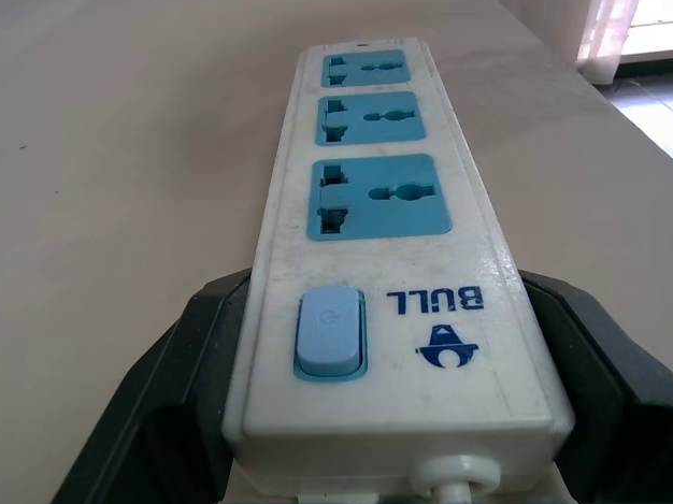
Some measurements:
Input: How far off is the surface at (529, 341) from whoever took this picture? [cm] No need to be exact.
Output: The camera is 7 cm from the surface at (529, 341).
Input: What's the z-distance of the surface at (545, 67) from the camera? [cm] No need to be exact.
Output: I'd estimate 22 cm.
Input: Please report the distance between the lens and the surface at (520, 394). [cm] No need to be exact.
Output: Maybe 7 cm.
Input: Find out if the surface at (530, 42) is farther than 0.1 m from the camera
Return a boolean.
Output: True
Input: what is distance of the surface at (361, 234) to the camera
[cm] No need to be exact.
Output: That's 9 cm.
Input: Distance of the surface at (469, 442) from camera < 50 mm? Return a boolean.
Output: False
